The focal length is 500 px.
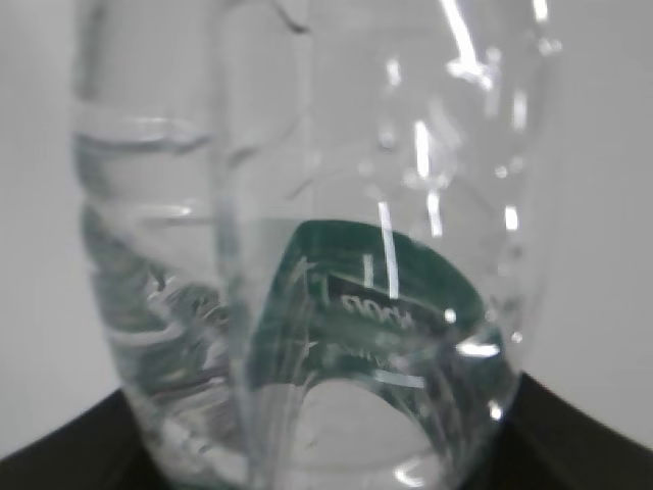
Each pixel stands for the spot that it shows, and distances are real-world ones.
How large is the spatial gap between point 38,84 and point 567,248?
306mm

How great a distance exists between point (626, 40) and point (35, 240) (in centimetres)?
33.5

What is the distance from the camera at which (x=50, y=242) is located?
0.30m

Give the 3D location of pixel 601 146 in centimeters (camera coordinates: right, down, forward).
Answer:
(14.1, -4.1, 26.1)

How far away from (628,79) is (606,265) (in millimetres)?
95

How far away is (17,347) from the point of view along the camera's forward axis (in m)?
0.27

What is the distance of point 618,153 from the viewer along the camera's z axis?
0.841 feet

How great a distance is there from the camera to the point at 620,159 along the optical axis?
255 mm

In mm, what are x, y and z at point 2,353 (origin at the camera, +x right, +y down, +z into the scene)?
(-166, 65, 256)

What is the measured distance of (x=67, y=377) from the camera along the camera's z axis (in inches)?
12.38

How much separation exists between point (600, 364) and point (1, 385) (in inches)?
11.73

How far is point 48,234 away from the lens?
11.60 inches

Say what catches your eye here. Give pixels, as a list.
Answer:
- Nongfu Spring water bottle (306, 245)

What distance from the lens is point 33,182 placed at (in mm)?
282

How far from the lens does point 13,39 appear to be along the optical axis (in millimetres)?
271
